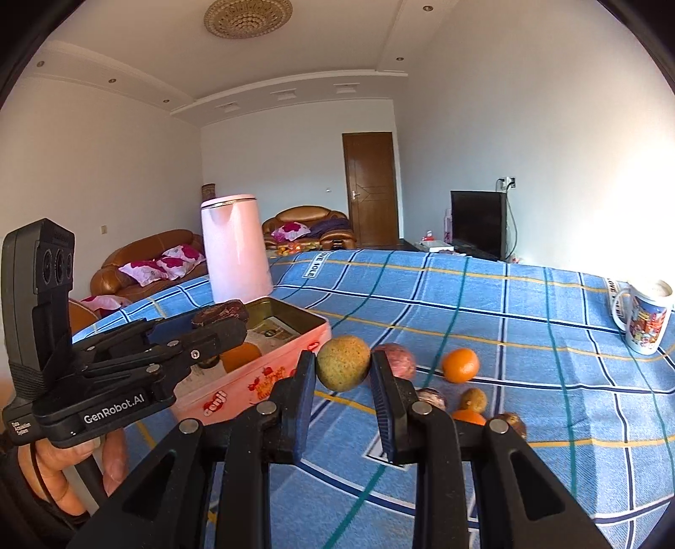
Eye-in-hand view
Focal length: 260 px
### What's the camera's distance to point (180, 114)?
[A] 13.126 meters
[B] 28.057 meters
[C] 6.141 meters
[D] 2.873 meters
D

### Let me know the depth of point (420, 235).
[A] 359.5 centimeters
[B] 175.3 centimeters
A

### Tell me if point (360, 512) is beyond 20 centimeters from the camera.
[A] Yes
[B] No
B

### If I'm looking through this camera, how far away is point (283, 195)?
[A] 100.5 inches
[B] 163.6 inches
B

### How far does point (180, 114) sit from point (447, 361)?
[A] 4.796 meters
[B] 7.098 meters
A

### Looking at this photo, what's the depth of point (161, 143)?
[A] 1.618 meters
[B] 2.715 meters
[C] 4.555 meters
B

